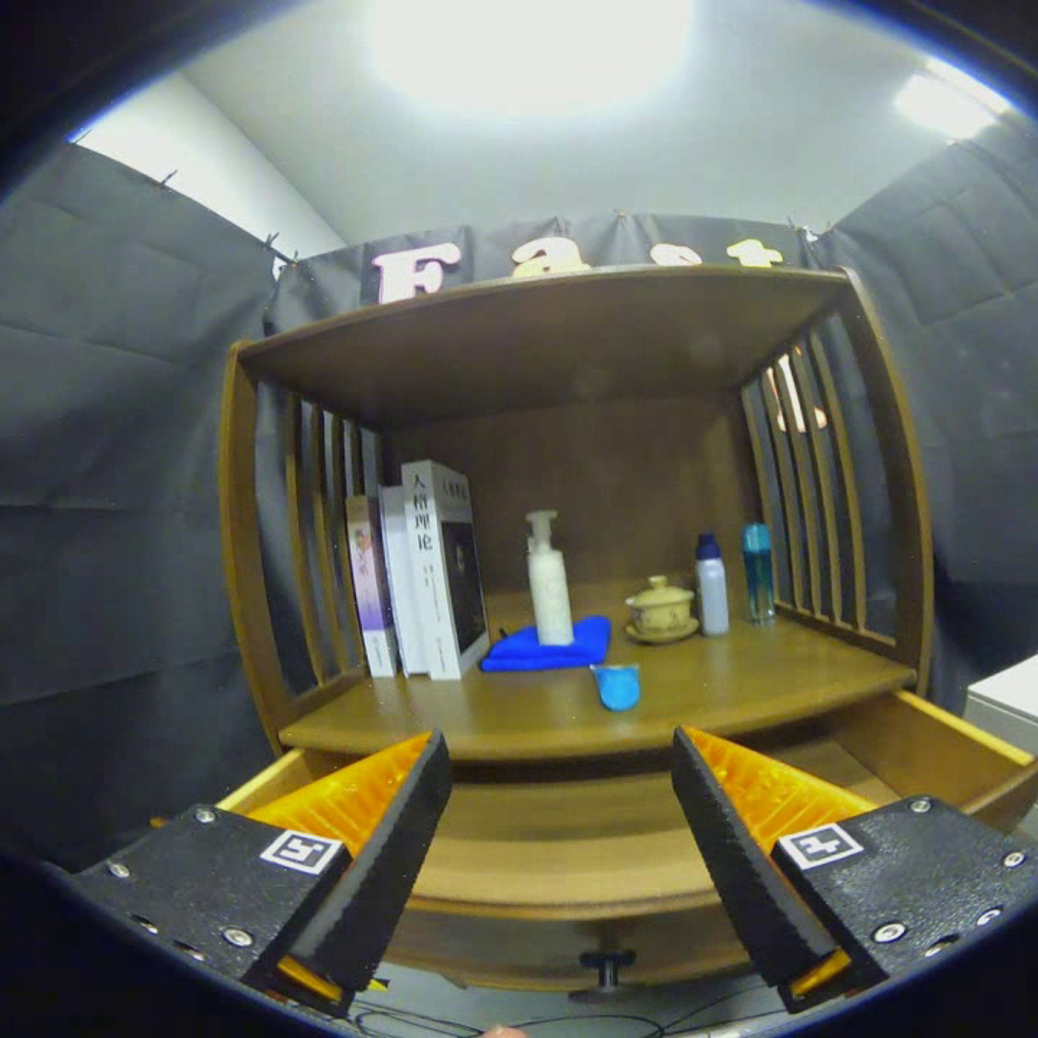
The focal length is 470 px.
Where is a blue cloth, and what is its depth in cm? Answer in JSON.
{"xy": [519, 653], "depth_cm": 50.2}
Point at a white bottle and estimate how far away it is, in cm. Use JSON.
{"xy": [545, 560], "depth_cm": 54.5}
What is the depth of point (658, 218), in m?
1.19
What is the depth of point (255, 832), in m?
0.06
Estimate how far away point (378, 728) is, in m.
0.34
